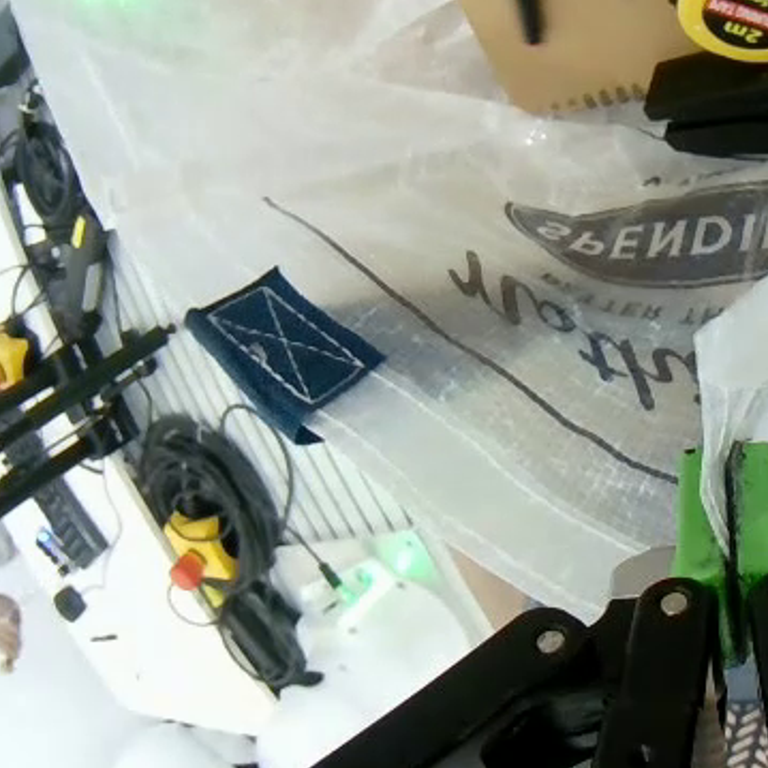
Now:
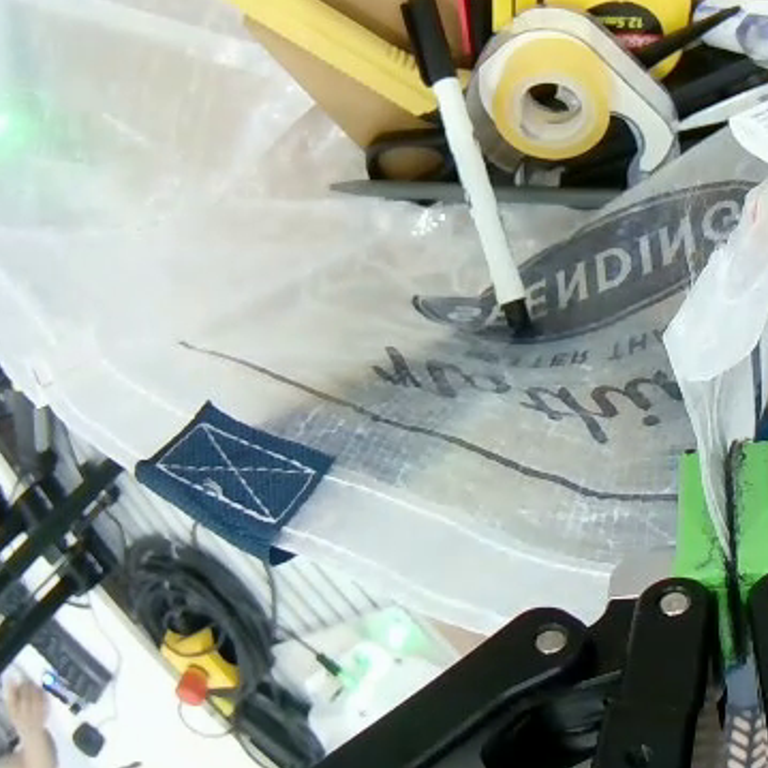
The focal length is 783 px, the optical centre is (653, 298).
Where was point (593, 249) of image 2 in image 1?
[699, 211]
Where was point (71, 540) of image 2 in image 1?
[98, 403]
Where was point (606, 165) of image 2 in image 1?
[728, 126]
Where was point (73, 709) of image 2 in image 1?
[62, 570]
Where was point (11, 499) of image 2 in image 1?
[46, 352]
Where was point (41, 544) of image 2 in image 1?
[67, 401]
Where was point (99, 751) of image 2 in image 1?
[78, 617]
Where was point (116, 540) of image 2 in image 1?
[143, 412]
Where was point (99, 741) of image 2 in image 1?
[80, 607]
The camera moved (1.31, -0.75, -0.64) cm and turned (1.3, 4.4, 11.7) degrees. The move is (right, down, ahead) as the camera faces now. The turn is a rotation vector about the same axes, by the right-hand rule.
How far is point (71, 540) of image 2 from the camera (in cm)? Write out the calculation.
Same point in image 1: (98, 403)
Lens distortion: too large to triangulate
Depth: about 71.1 cm
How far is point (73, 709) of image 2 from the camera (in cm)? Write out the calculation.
Same point in image 1: (62, 570)
Lens distortion: too large to triangulate
Depth: about 86.0 cm
